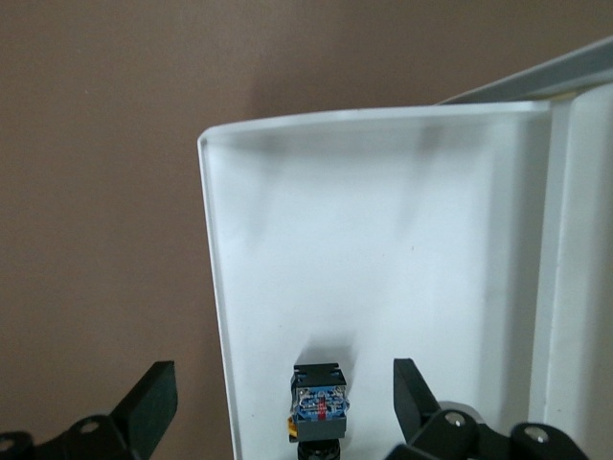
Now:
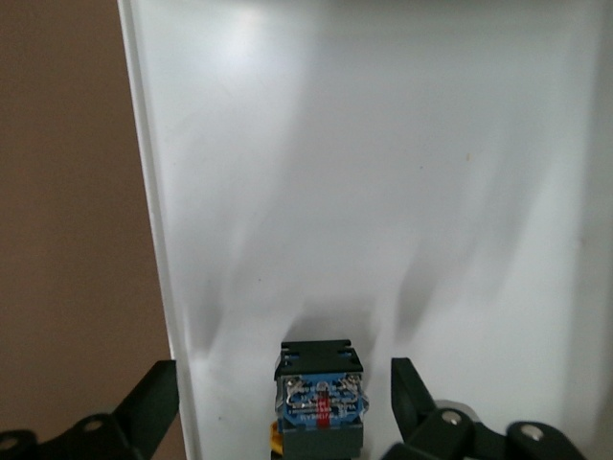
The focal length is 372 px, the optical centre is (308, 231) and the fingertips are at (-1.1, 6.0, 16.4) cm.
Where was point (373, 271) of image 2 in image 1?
[353, 319]
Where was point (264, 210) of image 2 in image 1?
[285, 283]
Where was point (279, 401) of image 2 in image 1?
[294, 403]
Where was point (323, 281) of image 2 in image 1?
[321, 326]
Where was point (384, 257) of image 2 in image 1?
[360, 310]
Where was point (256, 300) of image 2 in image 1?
[278, 339]
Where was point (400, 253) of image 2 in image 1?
[370, 308]
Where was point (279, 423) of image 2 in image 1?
[293, 417]
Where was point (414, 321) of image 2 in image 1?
[379, 351]
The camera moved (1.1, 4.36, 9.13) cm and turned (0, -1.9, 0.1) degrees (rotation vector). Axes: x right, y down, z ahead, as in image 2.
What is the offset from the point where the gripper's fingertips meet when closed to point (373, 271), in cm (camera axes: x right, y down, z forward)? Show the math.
In image 1: (353, 319)
Lens distortion: small
Without the rotation = (353, 319) rotated by (0, 1.9, -0.1) degrees = (366, 319)
Shift in y = 319 - 271 = 48 px
Pixels from centre = 319 - 231 = 88 px
Depth = (focal length · move down - pixels from centre · move ahead) / shift = (372 · 4.36 - 88 · 9.13) / 48 = (1621.92 - 803.44) / 48 = 818.48 / 48 = 17.1 cm
Right of the camera = (x - centre x) · depth / focal length = (373 - 308) · 17.1 / 372 = 3.0 cm
Down from the camera = (y - centre y) · depth / focal length = (271 - 231) · 17.1 / 372 = 1.8 cm
Offset = (right, down, depth) - fingertips = (3.0, 1.8, 17.1) - (-1.1, 6.0, 16.4) = (4.1, -4.2, 0.7) cm
Would closing now pinch that exact spot? no
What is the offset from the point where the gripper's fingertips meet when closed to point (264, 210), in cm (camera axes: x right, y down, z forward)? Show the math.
In image 1: (285, 283)
Lens distortion: small
Without the rotation = (285, 283) rotated by (0, 1.9, -0.1) degrees = (297, 283)
Shift in y = 283 - 210 = 73 px
Pixels from centre = 283 - 231 = 52 px
Depth = (focal length · move down - pixels from centre · move ahead) / shift = (372 · 4.36 - 52 · 9.13) / 73 = (1621.92 - 474.76) / 73 = 1147.16 / 73 = 15.7 cm
Right of the camera = (x - centre x) · depth / focal length = (264 - 308) · 15.7 / 372 = -1.9 cm
Down from the camera = (y - centre y) · depth / focal length = (210 - 231) · 15.7 / 372 = -0.9 cm
Offset = (right, down, depth) - fingertips = (-1.9, -0.9, 15.7) - (-1.1, 6.0, 16.4) = (-0.8, -6.9, -0.7) cm
Would closing now pinch that exact spot? no
